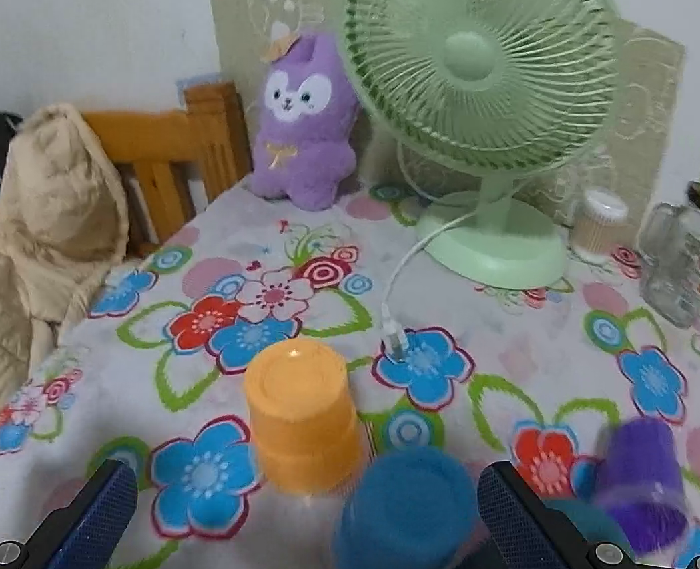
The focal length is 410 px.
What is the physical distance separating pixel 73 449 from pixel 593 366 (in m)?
0.44

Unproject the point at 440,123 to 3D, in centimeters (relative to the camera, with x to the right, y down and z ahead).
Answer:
(7.0, -12.5, 29.5)

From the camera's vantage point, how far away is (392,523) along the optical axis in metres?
0.14

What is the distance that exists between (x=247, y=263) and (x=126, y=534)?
0.29 metres

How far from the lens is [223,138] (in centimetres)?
55.2

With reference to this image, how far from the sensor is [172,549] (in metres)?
0.20

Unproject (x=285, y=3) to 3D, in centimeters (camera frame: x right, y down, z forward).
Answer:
(-7.0, -37.6, 44.7)

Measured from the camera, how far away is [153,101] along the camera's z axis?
23.51 inches

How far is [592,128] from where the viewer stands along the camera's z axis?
25.2 cm

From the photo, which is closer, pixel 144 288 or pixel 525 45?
pixel 525 45

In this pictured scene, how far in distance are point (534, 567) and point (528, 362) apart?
265mm

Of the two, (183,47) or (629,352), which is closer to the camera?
(629,352)

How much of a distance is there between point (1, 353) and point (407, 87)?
1.711 ft

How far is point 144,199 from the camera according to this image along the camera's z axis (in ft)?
2.50

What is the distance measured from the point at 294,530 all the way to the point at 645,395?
308mm

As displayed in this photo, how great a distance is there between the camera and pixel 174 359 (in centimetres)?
31.7

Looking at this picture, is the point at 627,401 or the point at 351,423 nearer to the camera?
the point at 351,423

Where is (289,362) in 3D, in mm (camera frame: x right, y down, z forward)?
(-32, 40, 210)

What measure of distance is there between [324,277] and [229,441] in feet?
0.62

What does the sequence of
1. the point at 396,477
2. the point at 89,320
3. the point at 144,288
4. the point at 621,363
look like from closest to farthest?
the point at 396,477 < the point at 621,363 < the point at 89,320 < the point at 144,288

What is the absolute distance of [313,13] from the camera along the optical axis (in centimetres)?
44.8

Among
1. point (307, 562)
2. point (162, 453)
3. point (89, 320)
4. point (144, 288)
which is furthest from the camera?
point (144, 288)

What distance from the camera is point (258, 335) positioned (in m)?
0.34
